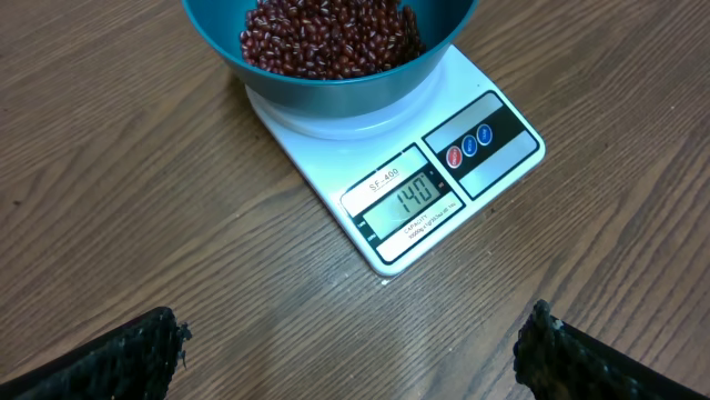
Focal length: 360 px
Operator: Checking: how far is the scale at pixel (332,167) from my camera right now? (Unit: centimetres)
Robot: 24.3 centimetres
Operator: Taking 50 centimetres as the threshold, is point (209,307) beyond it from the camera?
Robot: no
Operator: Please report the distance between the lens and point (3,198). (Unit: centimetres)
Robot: 25.9 centimetres
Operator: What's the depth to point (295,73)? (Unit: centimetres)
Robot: 22.8 centimetres
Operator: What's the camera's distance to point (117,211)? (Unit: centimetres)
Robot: 25.5 centimetres
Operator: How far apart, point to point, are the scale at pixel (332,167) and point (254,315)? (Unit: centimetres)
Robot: 10.9 centimetres
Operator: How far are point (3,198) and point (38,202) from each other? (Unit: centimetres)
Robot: 2.6 centimetres
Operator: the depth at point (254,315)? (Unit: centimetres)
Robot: 23.2 centimetres
